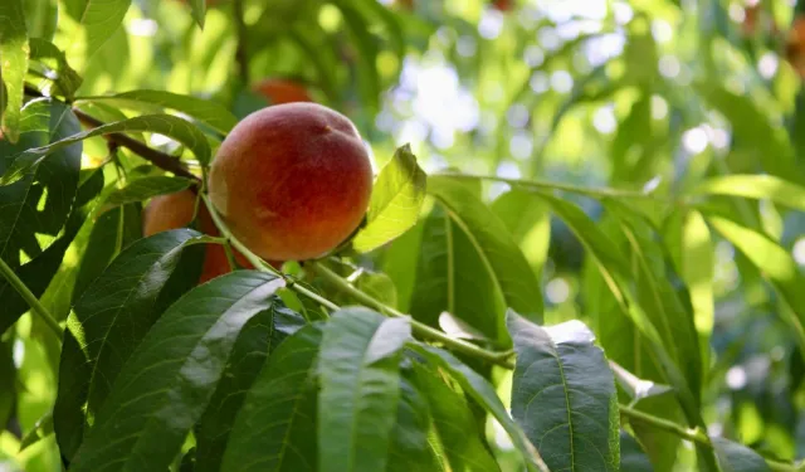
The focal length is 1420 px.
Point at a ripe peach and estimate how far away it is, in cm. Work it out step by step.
Position in the image: (292, 180)
Endpoints: (223, 215), (364, 145)
Size in the image = sqrt((364 - 223)^2 + (215 - 145)^2) = 157 px
Actual size ≈ 7.4 cm
Depth = focal length * actual size / size in the image = 1420 * 7.4 / 157 = 66.9 cm
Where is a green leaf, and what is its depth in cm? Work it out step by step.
Position in the image: (116, 325)
Endpoints: (58, 441), (179, 229)
Size in the image = sqrt((179 - 58)^2 + (441 - 229)^2) = 244 px
Actual size ≈ 10.0 cm
Depth = focal length * actual size / size in the image = 1420 * 10.0 / 244 = 58.2 cm
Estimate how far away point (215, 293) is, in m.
0.547
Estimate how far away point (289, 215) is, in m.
0.660
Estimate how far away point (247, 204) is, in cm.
66.0
